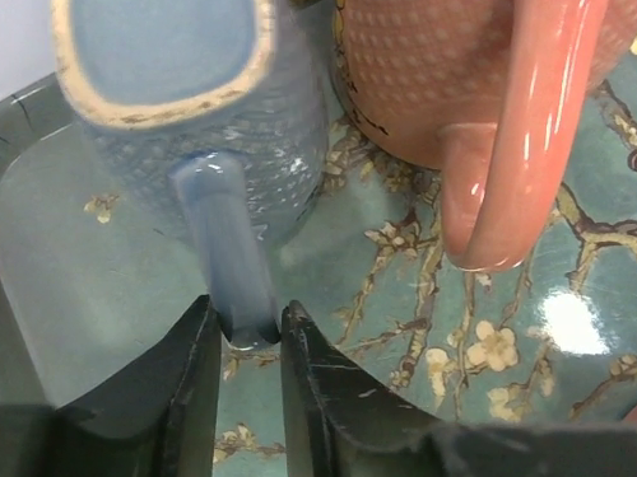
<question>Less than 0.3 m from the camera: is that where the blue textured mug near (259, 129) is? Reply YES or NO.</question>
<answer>YES.</answer>
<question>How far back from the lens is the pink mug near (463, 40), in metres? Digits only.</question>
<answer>0.120</answer>
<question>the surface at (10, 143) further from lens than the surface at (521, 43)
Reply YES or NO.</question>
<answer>YES.</answer>
